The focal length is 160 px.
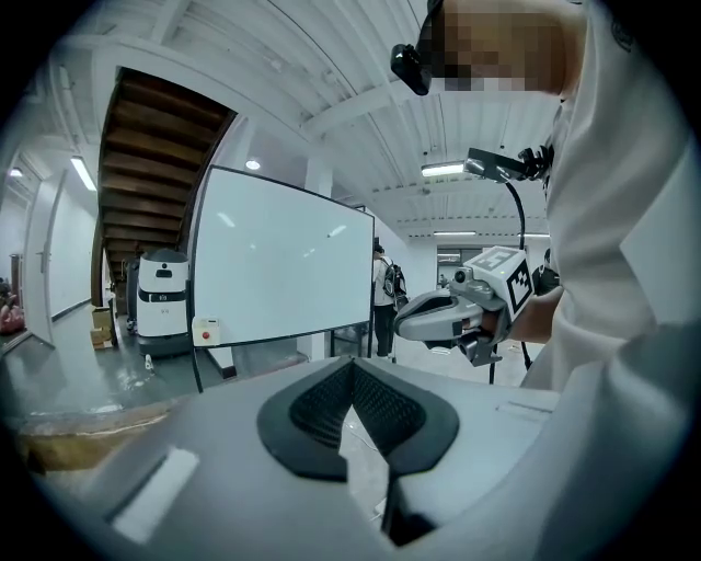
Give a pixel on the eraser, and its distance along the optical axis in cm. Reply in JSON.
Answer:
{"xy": [205, 329], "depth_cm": 54.2}

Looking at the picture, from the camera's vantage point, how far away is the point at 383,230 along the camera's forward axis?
5537 mm

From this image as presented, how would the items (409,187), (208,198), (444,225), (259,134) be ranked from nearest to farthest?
(208,198)
(259,134)
(409,187)
(444,225)

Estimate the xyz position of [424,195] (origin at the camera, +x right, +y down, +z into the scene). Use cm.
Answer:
(119.0, -129.1, 235.9)

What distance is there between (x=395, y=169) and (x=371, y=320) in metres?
2.33

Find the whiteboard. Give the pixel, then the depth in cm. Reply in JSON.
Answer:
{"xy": [285, 262], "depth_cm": 89.1}

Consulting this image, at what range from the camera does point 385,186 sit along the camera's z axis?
2.89 meters

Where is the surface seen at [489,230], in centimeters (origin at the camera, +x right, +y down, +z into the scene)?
(401.4, -131.8, 385.3)

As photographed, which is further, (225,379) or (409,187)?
(409,187)

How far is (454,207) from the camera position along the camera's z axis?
334.0cm

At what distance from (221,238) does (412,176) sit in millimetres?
2863

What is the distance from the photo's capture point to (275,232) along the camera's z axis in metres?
0.84

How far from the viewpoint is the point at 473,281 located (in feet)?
0.65

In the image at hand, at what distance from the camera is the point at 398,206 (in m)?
3.65

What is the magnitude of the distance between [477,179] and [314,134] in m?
2.62

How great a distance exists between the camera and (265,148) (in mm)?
1648

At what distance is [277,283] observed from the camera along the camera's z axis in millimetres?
865

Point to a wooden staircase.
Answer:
(147, 164)

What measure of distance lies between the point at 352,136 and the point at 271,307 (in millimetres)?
2137

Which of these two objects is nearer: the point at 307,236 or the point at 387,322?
the point at 307,236
